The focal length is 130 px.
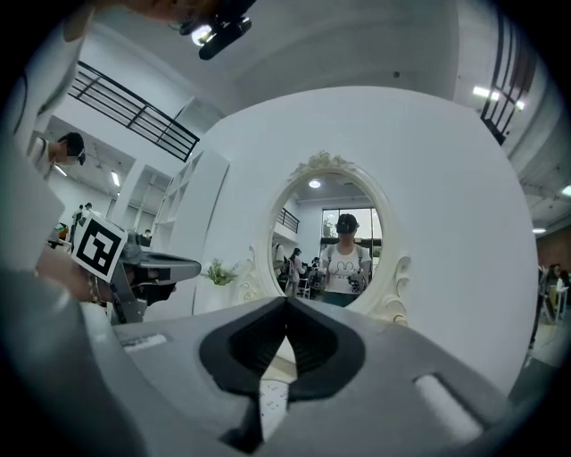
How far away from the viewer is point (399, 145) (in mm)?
432

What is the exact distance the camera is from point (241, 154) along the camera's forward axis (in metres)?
1.084

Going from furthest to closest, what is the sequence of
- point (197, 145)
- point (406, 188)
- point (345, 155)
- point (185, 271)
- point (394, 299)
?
point (197, 145) > point (345, 155) > point (406, 188) > point (394, 299) > point (185, 271)

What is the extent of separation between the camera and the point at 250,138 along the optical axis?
111.5 cm

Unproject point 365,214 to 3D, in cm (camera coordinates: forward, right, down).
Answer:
(46.4, 29.4, -5.2)

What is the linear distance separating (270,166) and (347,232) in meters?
0.593

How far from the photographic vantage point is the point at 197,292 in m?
0.851

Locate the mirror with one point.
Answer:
[332,236]

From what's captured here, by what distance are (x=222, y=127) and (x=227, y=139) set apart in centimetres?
107.7

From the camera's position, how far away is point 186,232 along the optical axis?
33.09 inches

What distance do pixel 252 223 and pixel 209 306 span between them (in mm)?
476

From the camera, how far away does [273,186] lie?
0.711m

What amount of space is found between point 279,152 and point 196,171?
0.672 metres

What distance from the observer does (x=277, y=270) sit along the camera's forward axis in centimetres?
58.3

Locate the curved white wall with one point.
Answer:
(429, 178)

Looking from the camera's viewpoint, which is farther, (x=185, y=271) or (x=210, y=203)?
(x=210, y=203)

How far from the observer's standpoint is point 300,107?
0.893 m

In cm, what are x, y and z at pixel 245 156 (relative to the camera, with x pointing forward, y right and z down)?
(101.6, -34.1, -59.6)

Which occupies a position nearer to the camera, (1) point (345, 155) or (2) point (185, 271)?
(2) point (185, 271)
